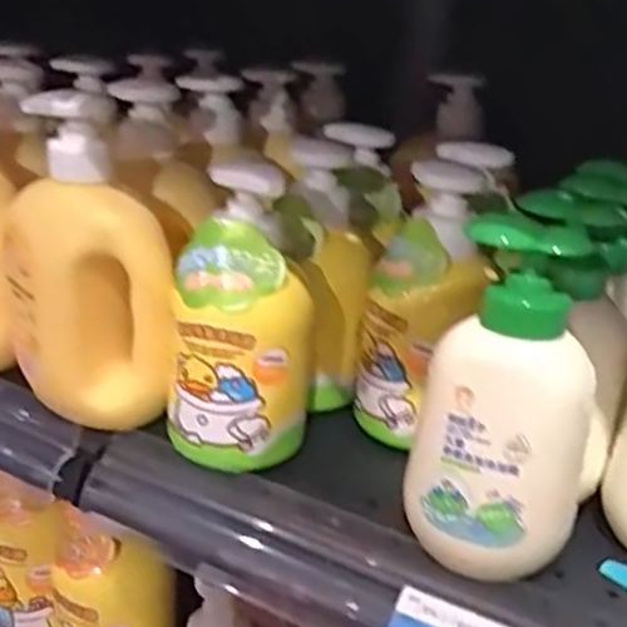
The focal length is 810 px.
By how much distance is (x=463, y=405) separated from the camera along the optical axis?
353mm

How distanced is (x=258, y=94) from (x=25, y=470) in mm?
327

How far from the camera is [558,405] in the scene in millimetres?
343

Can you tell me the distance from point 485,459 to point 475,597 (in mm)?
74

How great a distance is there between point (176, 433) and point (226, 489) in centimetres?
4.4

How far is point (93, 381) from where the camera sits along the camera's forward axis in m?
0.480

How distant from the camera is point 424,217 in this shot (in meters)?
0.461

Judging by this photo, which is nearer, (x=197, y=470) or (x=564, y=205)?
(x=564, y=205)

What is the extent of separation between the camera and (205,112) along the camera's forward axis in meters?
0.570

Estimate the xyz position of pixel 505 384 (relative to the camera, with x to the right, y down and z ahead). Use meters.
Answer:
(0.082, 0.031, 0.347)

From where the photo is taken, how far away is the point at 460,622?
361mm

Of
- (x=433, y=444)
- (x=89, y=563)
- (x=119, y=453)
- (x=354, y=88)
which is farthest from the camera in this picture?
(x=354, y=88)

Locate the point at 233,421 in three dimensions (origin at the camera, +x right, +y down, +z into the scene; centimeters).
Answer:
(-4.3, 5.9, 43.7)

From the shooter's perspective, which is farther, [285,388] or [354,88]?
[354,88]

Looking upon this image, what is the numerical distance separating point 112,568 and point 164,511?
0.154m

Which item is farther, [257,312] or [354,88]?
[354,88]

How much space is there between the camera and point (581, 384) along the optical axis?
343 mm

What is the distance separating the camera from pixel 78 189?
45.2 centimetres

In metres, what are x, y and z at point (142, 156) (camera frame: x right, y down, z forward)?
(-0.107, -0.097, 0.514)

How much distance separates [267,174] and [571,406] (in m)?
0.181

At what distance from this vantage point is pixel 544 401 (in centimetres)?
34.3

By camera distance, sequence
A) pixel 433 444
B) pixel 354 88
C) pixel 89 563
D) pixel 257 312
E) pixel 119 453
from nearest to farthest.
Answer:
pixel 433 444 < pixel 257 312 < pixel 119 453 < pixel 89 563 < pixel 354 88

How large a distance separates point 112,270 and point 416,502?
0.691 feet
